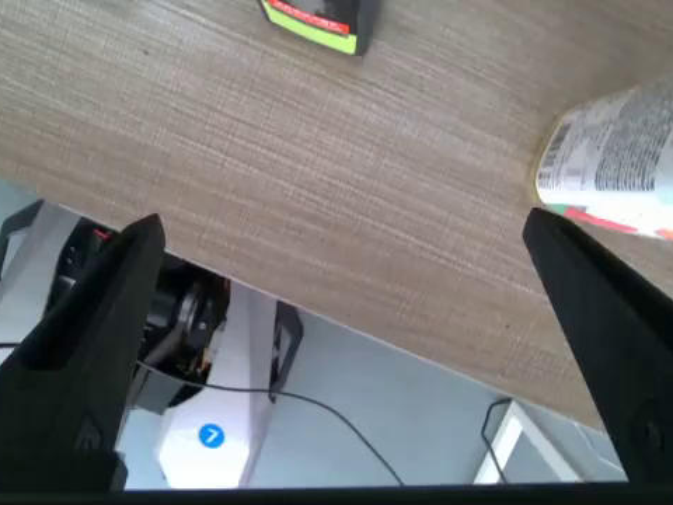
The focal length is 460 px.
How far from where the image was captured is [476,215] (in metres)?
0.29

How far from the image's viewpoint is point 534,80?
27.6 centimetres

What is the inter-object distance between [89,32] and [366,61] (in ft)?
0.55

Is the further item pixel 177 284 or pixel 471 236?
pixel 177 284

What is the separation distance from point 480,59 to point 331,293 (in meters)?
0.17

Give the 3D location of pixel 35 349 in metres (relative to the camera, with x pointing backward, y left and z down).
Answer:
(-0.075, 0.052, 0.017)

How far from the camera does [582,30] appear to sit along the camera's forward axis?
0.27 metres

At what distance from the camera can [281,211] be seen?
0.28 meters

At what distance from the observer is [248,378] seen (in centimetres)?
83.9

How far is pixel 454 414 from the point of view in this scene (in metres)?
1.17

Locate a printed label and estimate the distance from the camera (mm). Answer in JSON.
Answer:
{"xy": [656, 140], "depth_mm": 179}

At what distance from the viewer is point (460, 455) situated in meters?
1.18

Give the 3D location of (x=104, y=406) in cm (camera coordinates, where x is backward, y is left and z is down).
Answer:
(-8.2, 4.3, 2.8)

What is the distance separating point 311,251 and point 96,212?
0.14m

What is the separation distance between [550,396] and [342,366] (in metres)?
0.86

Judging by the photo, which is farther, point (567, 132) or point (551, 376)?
point (551, 376)

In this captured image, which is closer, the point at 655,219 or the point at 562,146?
the point at 655,219

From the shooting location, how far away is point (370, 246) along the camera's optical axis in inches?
11.33
